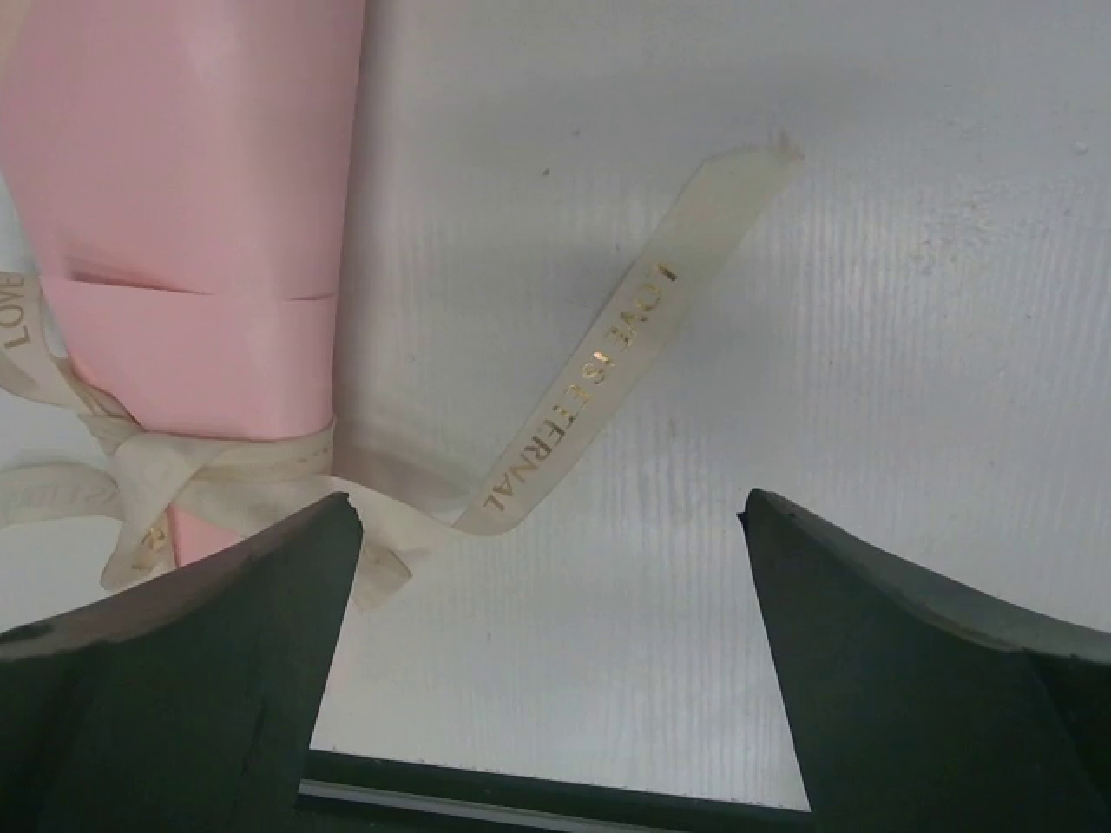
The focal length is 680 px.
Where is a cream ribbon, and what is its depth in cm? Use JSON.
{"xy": [236, 485], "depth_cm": 23.0}
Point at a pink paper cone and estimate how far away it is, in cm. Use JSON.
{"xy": [176, 131], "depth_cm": 20.3}
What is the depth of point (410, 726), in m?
0.307
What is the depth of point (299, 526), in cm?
11.8
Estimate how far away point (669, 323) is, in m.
0.239
